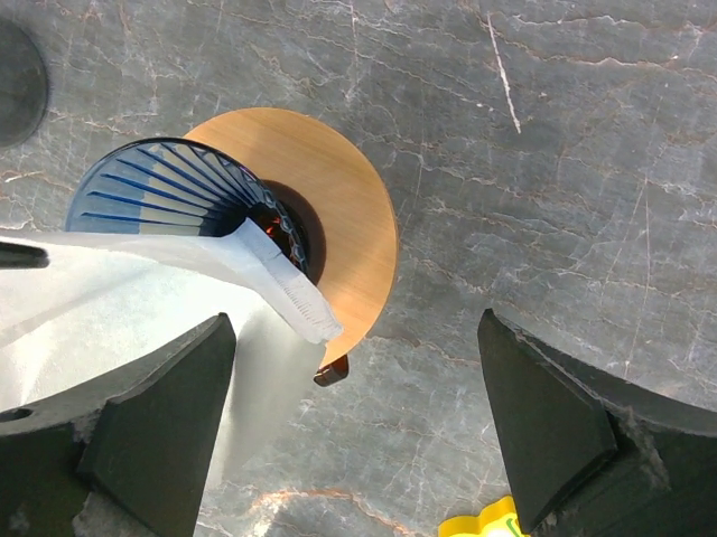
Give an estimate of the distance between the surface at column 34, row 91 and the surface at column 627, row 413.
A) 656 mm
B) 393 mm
B

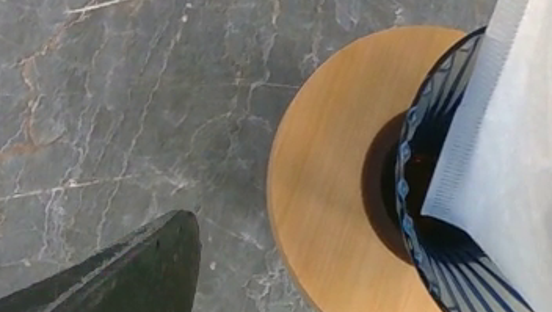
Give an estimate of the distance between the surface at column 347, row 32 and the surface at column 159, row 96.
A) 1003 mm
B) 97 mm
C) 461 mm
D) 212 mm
B

